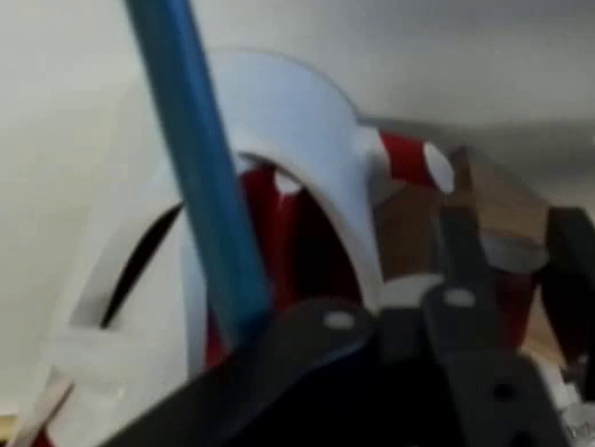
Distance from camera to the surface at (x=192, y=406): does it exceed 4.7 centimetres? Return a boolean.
true
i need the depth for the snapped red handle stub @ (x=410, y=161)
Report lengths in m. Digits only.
0.241
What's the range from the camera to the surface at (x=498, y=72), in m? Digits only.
0.237
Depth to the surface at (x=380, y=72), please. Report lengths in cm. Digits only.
23.8
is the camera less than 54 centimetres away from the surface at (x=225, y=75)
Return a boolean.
true
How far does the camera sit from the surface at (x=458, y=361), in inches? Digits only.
4.1
